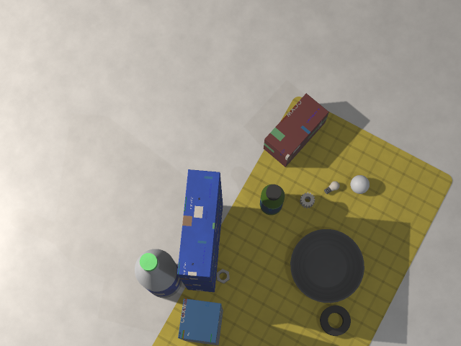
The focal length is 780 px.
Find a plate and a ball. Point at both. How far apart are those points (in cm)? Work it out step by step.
Plate: at (327, 266), depth ≈ 163.2 cm
Ball: at (359, 184), depth ≈ 163.6 cm
Difference across the image ≈ 18.4 cm
Depth difference = 163.6 - 163.2 = 0.4 cm
Distance = sqrt(difference across the image^2 + depth difference^2) = sqrt(18.4^2 + 0.4^2) = 18.4 cm
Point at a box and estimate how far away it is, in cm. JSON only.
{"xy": [201, 231], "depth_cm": 135.2}
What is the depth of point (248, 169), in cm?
168.7
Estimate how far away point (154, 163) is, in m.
1.69
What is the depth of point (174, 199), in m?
1.67
